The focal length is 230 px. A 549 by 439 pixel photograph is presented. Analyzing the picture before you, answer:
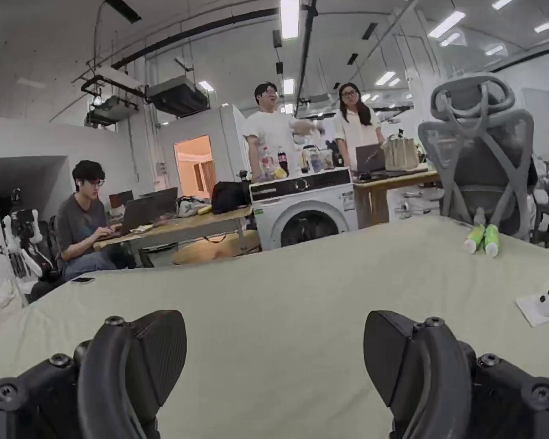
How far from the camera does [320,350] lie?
34.7cm

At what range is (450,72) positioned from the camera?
13.925ft

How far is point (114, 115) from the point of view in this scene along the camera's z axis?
14.762 ft

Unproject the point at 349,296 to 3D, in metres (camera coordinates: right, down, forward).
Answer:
(0.176, 0.181, 0.493)

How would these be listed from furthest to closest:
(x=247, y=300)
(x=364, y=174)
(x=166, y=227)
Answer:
(x=364, y=174) > (x=166, y=227) > (x=247, y=300)

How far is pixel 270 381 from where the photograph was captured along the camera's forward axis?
29.9cm

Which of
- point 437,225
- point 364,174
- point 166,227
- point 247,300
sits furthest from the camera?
point 364,174

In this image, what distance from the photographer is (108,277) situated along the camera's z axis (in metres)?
0.93

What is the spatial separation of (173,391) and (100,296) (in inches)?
26.06

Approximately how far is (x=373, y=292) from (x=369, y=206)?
35.81 inches

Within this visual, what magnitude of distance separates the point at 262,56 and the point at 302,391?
27.700 feet

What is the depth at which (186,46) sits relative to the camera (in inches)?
188.49

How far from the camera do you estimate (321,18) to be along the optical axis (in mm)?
4591

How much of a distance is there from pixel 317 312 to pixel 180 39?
14.777 feet

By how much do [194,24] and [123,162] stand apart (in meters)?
3.97

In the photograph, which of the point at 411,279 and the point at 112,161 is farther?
the point at 112,161

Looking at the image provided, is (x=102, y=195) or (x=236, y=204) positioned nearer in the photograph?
(x=236, y=204)

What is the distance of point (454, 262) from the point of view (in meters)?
0.48

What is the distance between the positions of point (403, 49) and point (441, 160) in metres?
6.63

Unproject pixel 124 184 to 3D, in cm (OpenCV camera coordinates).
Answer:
(-396.9, -89.1, 507.6)

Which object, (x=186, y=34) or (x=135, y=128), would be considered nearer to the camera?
(x=186, y=34)

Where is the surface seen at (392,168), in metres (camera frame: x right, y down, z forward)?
(0.753, -0.320, 1.296)

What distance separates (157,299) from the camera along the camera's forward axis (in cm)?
65.5
